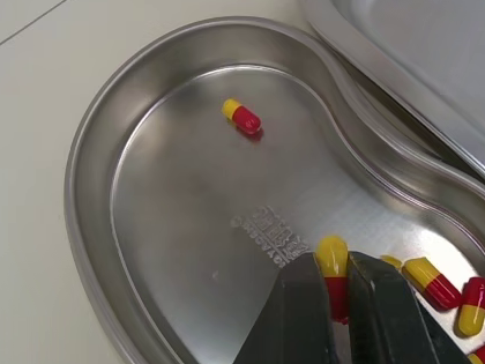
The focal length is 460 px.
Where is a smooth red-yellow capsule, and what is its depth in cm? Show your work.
Pixel: (439, 292)
Opposite edges: (408, 260), (454, 307)
Apparent size = √((454 - 408)² + (307 - 260)²) = 66 px
True size ≈ 2.1 cm
Depth = focal length · true size / apparent size = 460 · 2.1 / 66 = 14.6 cm
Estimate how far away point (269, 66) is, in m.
0.191
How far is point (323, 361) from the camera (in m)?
0.065
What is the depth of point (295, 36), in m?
0.172
